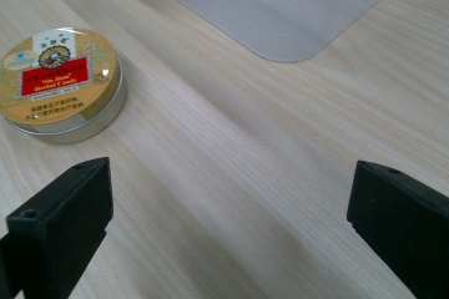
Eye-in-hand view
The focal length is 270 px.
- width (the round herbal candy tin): 6.7 centimetres.
